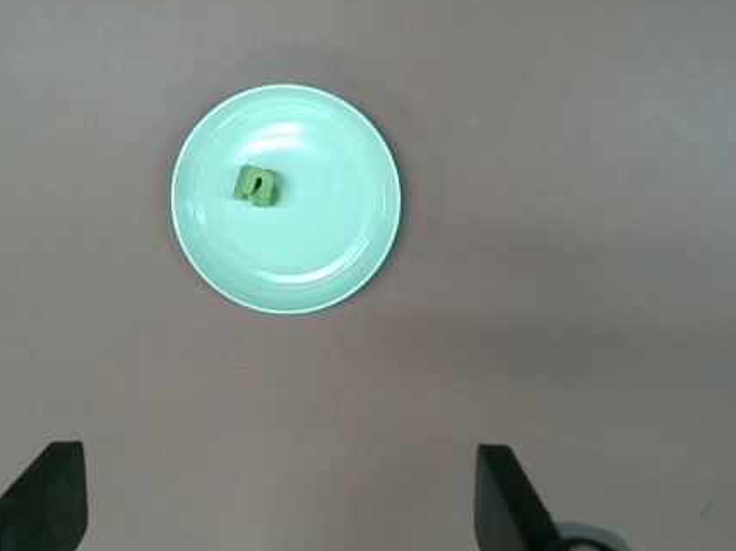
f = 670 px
The distance from the fingertips to the green plate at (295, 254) is 44 cm.
